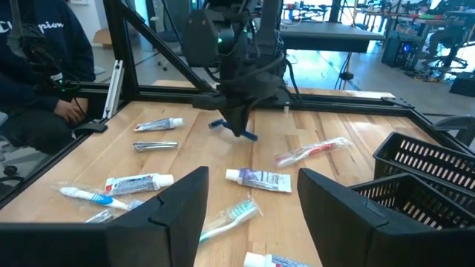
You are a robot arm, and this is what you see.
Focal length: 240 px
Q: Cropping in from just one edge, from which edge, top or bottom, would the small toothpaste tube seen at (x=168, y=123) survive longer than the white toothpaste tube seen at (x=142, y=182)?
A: bottom
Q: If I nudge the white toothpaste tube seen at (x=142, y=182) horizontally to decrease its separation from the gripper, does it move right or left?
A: right
